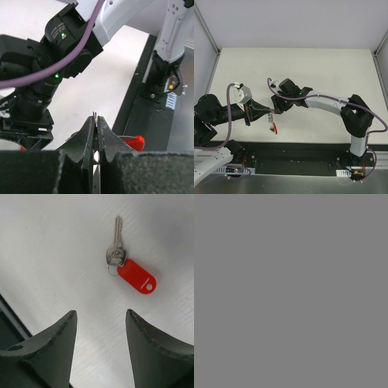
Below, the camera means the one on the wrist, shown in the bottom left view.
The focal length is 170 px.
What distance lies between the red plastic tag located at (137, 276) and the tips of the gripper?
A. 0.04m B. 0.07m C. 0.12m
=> B
